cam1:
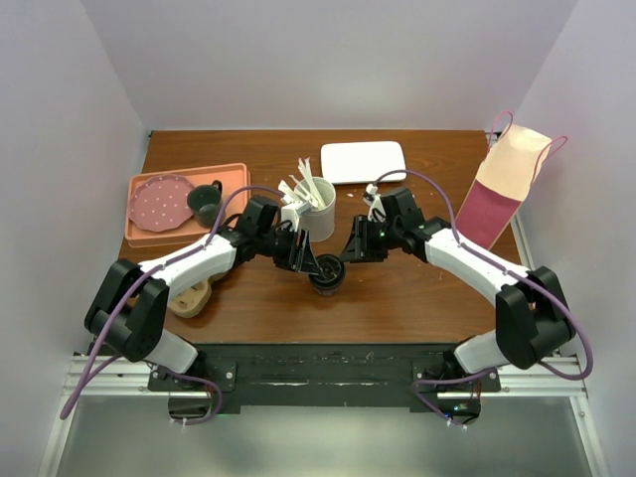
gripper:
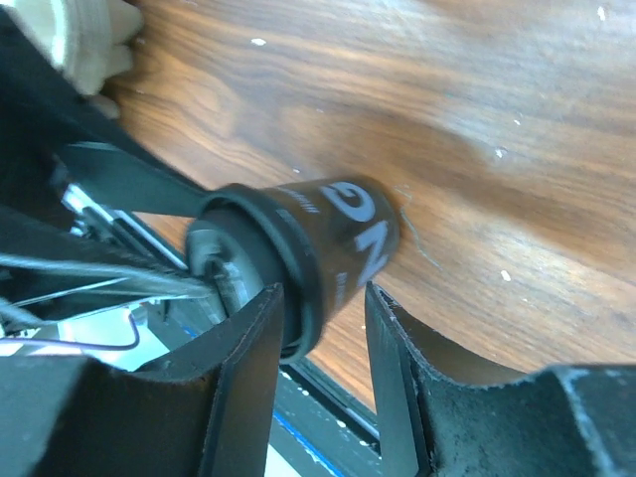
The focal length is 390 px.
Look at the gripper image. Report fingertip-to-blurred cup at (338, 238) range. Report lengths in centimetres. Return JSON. {"estimate_cm": 3.6}
